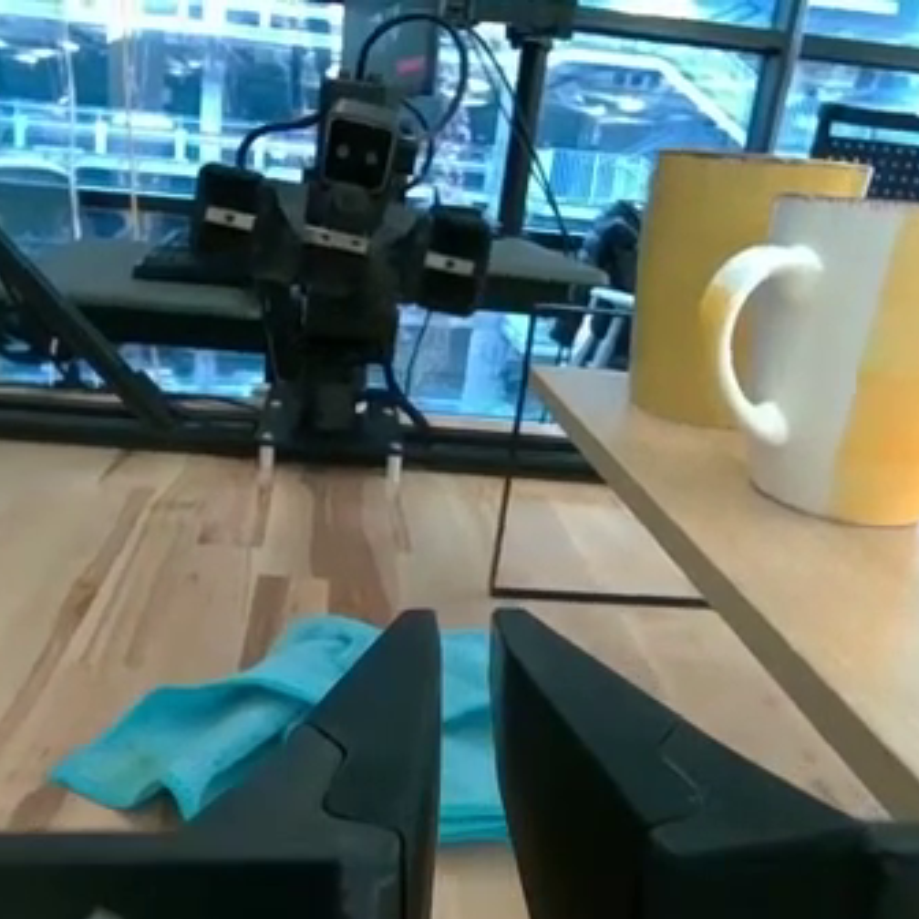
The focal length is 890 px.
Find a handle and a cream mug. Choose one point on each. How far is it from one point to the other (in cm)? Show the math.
Handle: pixel (767, 261), depth ≈ 27.3 cm
Cream mug: pixel (887, 291), depth ≈ 26.4 cm
Offset across the image ≈ 3.4 cm
Depth offset = 27.3 − 26.4 = 0.9 cm
Total distance = √(offset across the image² + depth offset²) = √(3.4² + 0.9²) = 3.5 cm
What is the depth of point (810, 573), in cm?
25.9
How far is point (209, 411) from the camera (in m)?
0.803
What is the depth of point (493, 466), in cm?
78.8
